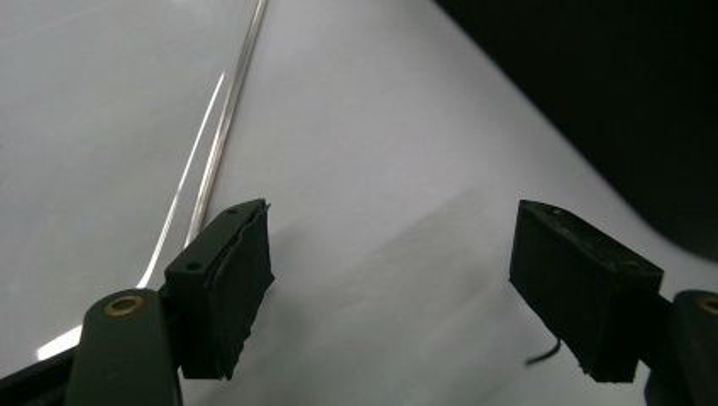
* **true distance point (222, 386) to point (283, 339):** 2 cm
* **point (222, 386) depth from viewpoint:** 11 cm
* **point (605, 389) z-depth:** 10 cm
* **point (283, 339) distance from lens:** 11 cm
